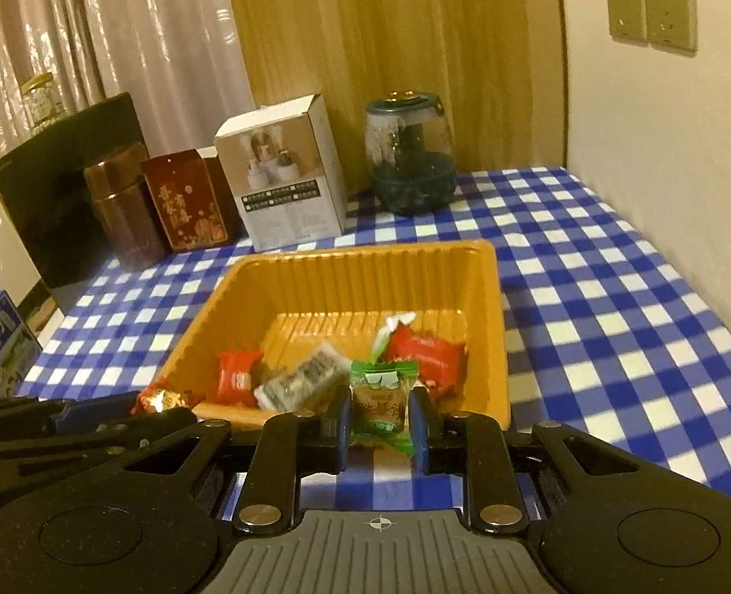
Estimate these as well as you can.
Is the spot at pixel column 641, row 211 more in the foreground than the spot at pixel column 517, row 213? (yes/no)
yes
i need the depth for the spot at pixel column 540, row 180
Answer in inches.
23.8 inches
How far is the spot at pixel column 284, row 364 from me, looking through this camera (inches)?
15.2 inches
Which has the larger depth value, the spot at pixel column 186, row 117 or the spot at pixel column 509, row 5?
the spot at pixel column 186, row 117
